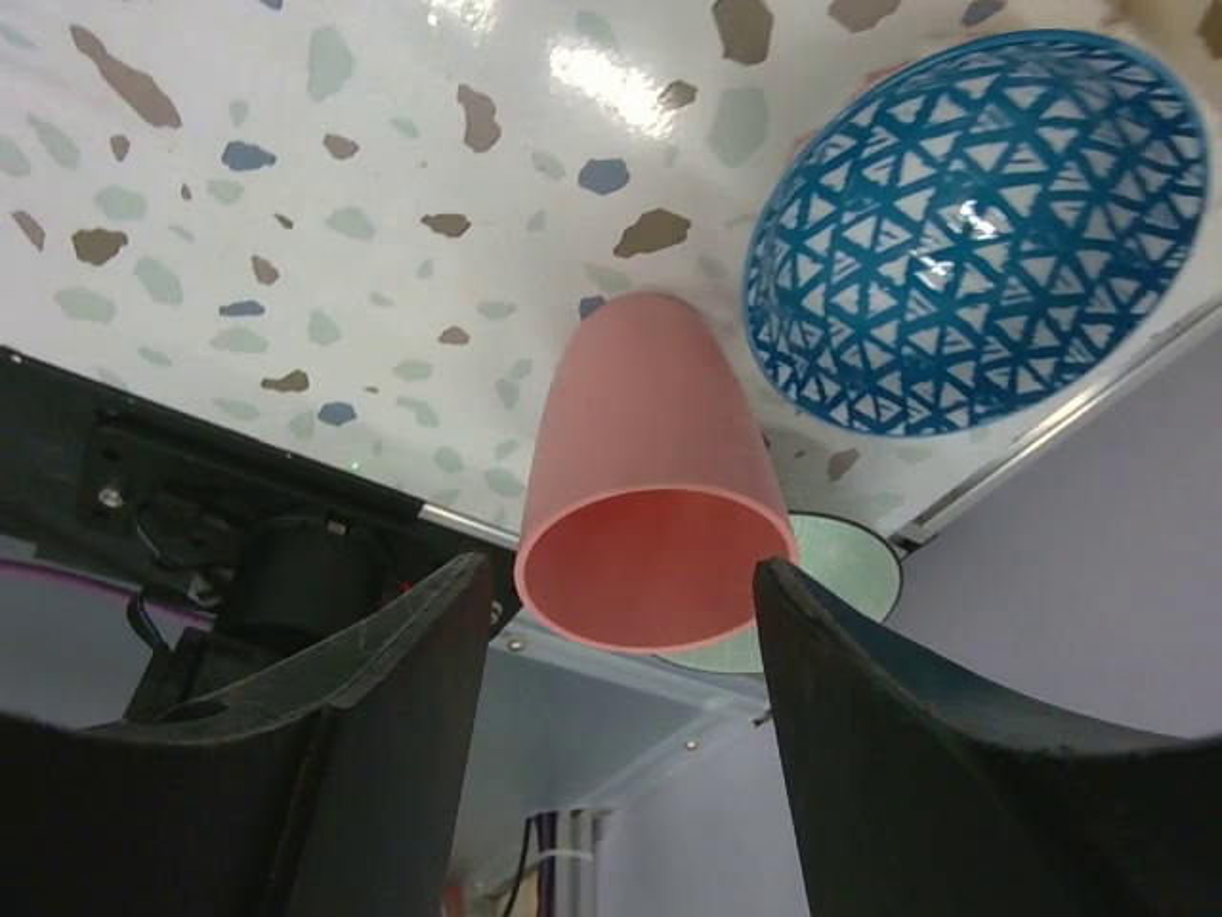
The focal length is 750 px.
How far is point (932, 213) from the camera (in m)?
0.236
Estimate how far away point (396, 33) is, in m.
0.205
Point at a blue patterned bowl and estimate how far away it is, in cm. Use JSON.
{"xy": [974, 232], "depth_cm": 23.7}
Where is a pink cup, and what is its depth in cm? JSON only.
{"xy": [650, 478], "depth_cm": 18.5}
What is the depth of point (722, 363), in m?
0.247
